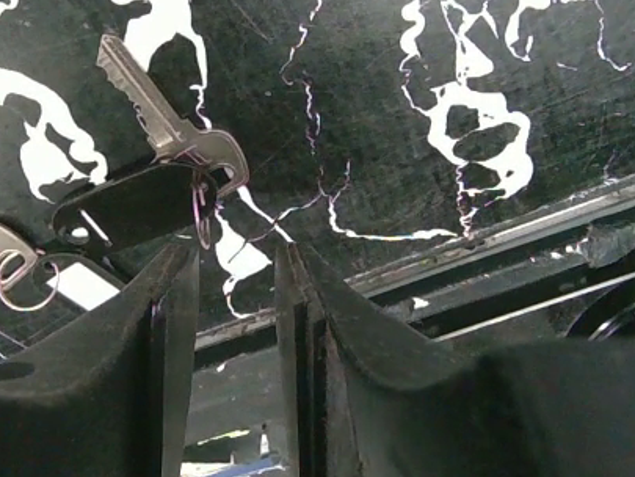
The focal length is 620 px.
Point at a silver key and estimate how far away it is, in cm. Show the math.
Pixel: (212, 149)
Edges: (97, 62), (241, 186)
Size in the image = √((241 − 97)² + (186 − 62)²) = 190 px
True size ≈ 5.0 cm
Depth = focal length × true size ÷ size in the image = 620 × 5.0 ÷ 190 = 16.3 cm
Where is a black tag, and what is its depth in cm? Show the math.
Pixel: (143, 206)
Edges: (58, 233), (214, 181)
Size in the image = √((214 − 58)² + (233 − 181)²) = 164 px
True size ≈ 4.7 cm
Depth = focal length × true size ÷ size in the image = 620 × 4.7 ÷ 164 = 17.8 cm
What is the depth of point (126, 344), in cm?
8.4
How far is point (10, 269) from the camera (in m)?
0.180
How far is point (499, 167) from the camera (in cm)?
17.1
